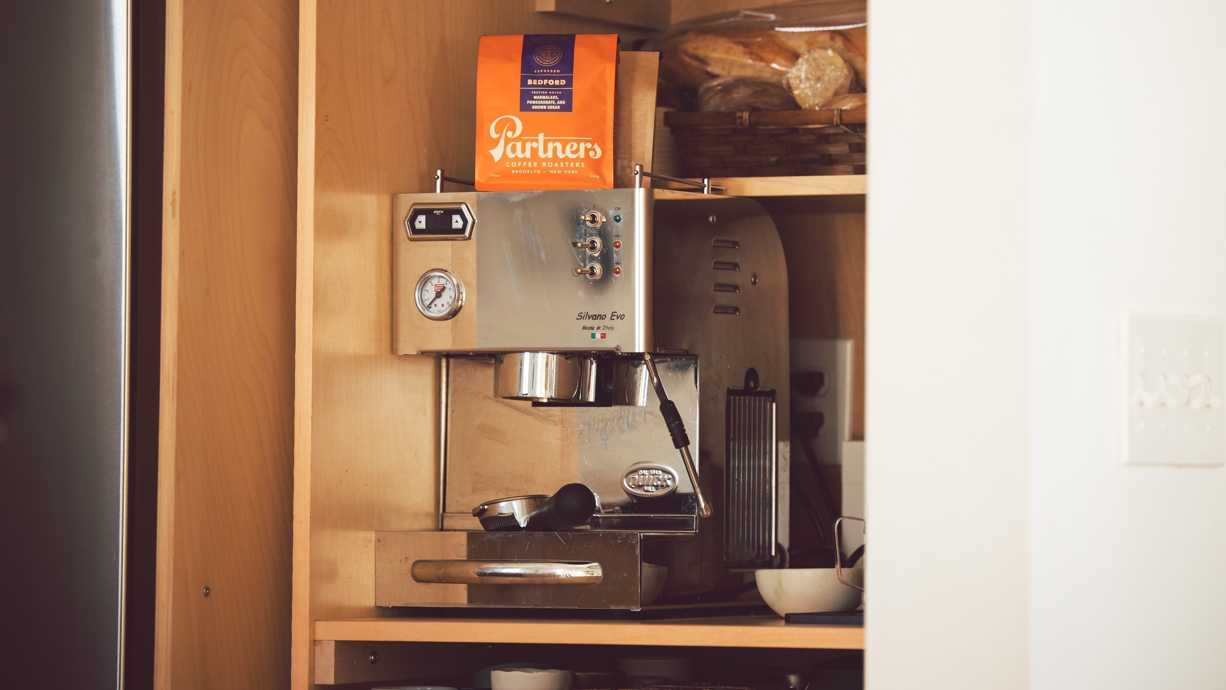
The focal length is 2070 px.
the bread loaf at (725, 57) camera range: 2.56 m.
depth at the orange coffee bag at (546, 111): 2.39 m.
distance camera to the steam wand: 2.34 m.
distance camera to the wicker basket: 2.46 m.
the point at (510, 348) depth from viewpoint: 2.36 m.
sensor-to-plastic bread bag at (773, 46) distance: 2.54 m.
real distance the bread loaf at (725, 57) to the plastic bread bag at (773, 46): 0.06 m.
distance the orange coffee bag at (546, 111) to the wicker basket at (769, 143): 0.27 m.
